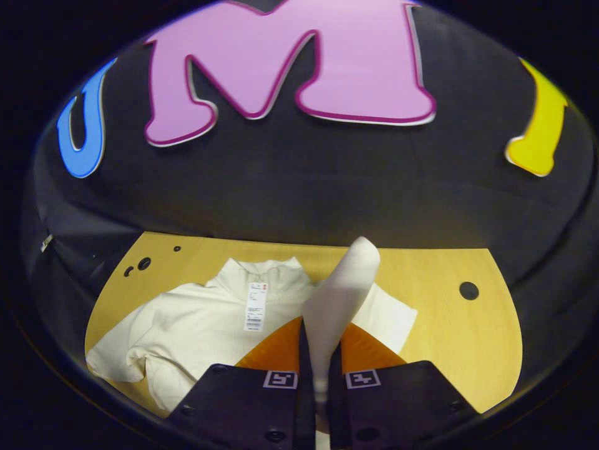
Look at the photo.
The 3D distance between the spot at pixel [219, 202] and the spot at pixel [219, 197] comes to 1.6 centimetres.
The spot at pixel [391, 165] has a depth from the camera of 23.9 centimetres.
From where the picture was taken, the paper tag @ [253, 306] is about 34.1 centimetres away.
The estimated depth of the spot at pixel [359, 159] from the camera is 23.6 centimetres.
